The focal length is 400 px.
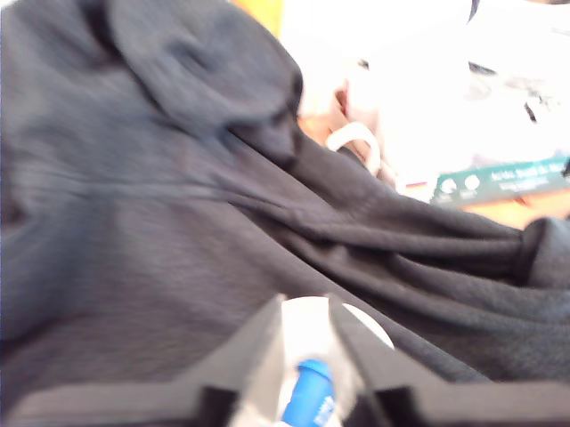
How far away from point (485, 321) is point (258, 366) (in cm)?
28.9

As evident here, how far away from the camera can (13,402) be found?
27.7 centimetres

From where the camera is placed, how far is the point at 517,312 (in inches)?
12.47

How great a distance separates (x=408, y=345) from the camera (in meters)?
0.315

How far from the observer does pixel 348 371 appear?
0.313ft

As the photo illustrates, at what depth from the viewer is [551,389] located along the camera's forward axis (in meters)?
0.055

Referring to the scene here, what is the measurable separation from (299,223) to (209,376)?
1.039 ft

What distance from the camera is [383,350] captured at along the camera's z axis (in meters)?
0.092

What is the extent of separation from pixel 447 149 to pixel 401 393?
1.314 feet

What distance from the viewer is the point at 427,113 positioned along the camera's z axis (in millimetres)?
407

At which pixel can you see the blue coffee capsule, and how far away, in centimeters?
[309,391], 25.2 centimeters

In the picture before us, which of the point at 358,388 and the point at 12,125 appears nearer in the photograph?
the point at 358,388

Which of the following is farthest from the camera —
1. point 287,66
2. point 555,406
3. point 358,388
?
point 287,66

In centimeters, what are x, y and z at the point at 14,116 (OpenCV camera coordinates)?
(-22.4, -7.8, 33.1)

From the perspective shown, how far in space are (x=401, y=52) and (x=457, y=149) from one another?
11.5 centimetres

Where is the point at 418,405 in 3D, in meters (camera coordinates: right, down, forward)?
(0.018, 0.027, 0.056)

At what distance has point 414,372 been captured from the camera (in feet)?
0.270

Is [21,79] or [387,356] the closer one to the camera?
[387,356]
